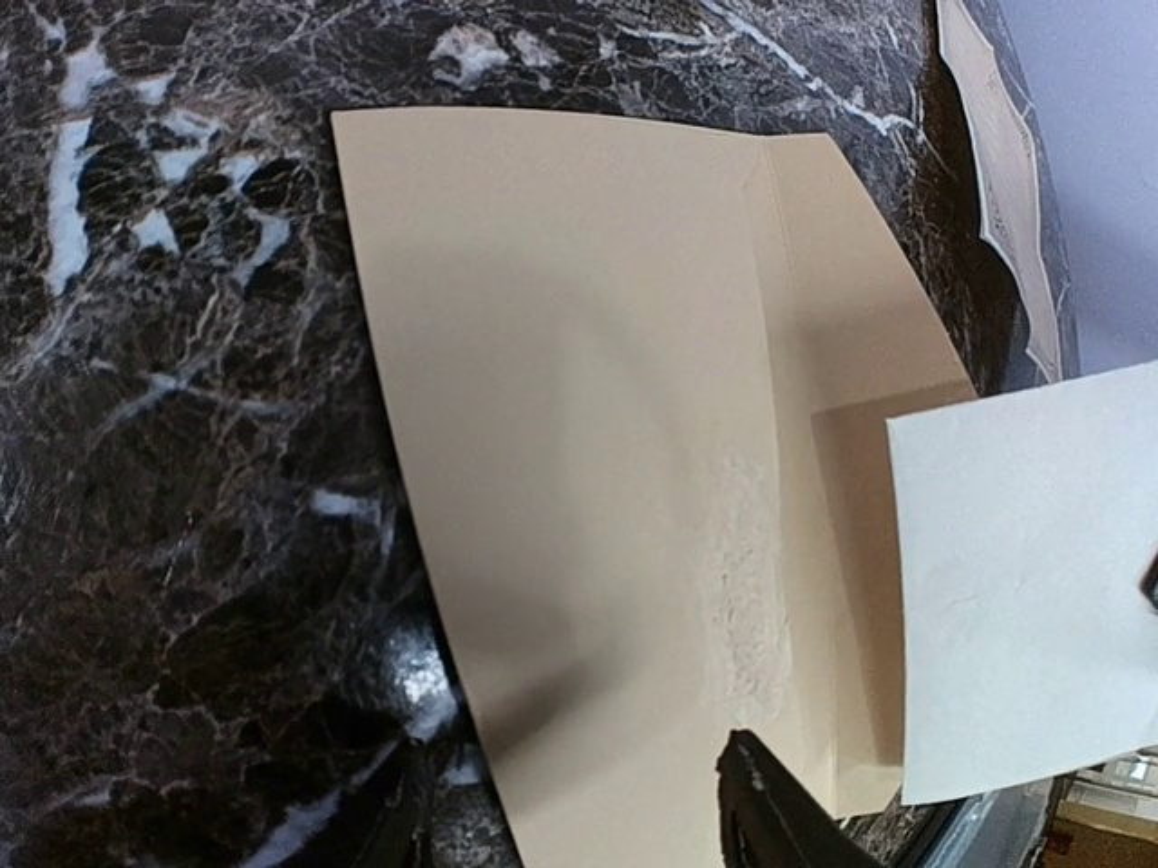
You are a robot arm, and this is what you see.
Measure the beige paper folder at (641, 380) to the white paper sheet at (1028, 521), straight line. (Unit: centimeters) Approx. 9.5 centimetres.
